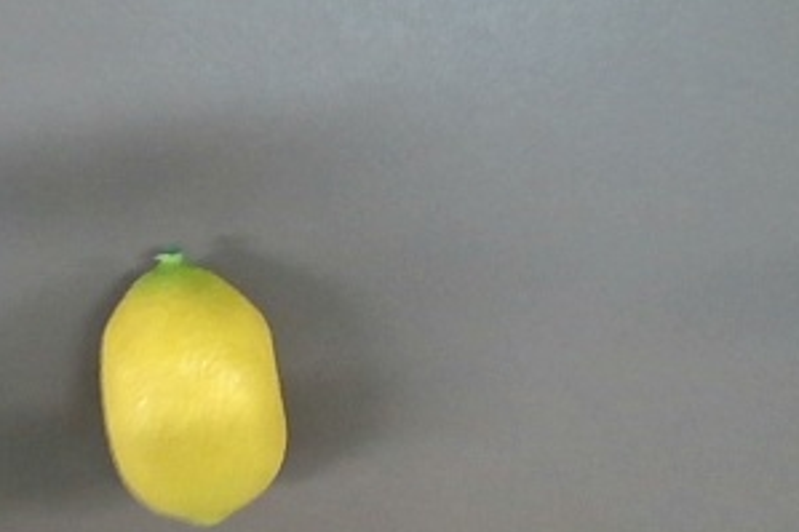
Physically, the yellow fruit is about 94 mm in length.
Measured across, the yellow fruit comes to 58 mm.
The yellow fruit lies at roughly 331 mm from the camera.
